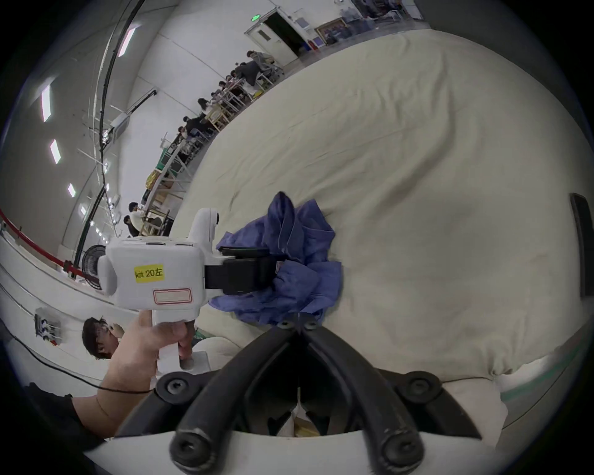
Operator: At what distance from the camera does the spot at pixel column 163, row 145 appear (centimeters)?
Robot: 754.6 centimeters
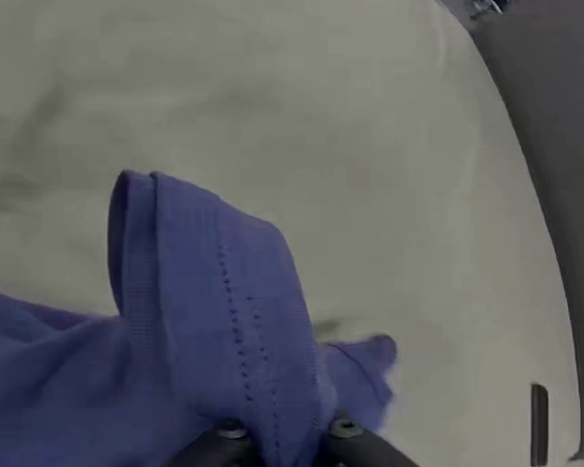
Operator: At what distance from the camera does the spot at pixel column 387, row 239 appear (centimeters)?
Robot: 43.3 centimeters
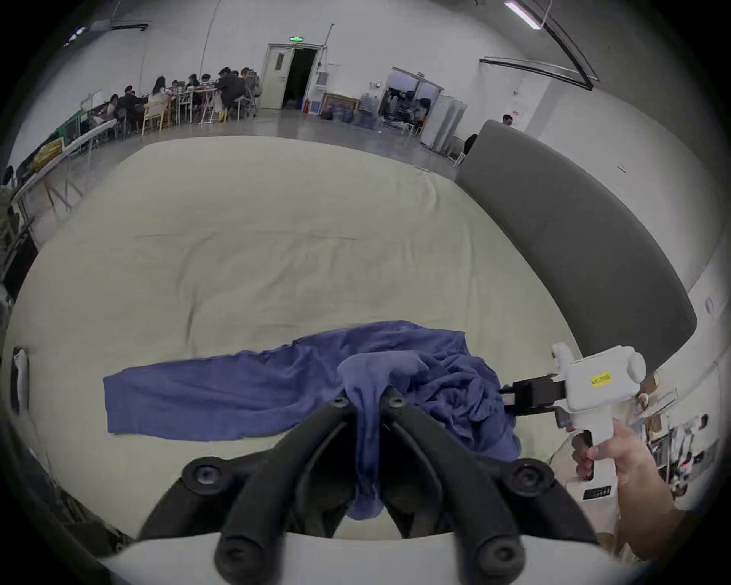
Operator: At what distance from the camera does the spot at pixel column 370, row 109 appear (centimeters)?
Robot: 451.5 centimeters
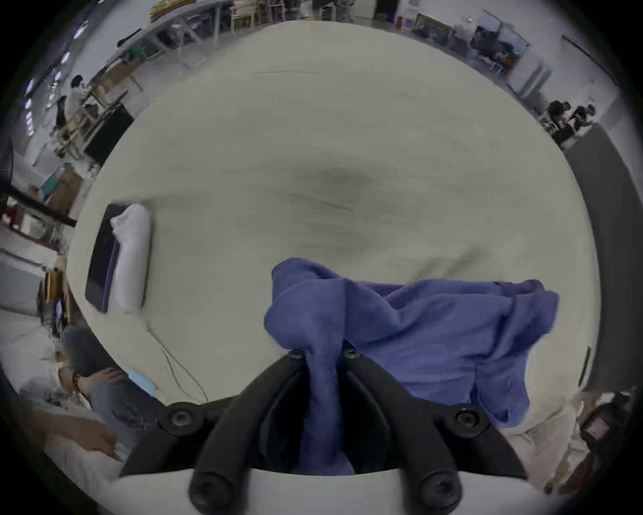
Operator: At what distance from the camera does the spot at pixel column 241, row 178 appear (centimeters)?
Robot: 20.0 centimeters
